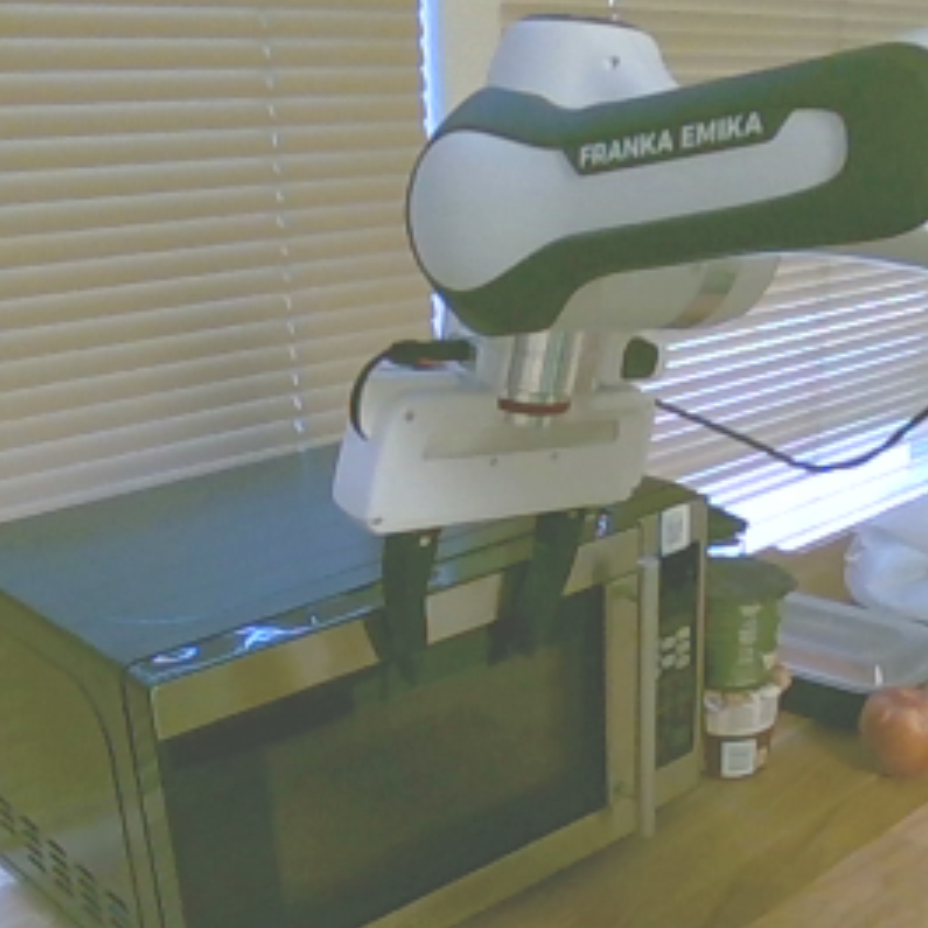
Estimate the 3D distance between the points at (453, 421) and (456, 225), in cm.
15.9
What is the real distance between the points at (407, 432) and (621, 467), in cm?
16.3
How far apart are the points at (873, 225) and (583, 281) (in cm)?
13.0
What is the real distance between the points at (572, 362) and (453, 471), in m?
0.083
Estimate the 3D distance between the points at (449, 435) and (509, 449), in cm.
4.2
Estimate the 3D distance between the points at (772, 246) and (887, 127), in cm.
5.9
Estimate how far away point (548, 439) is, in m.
0.770
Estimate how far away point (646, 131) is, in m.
0.510
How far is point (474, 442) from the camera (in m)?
0.735
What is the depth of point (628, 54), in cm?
64.7
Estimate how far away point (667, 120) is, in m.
0.505
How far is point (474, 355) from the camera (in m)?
0.710
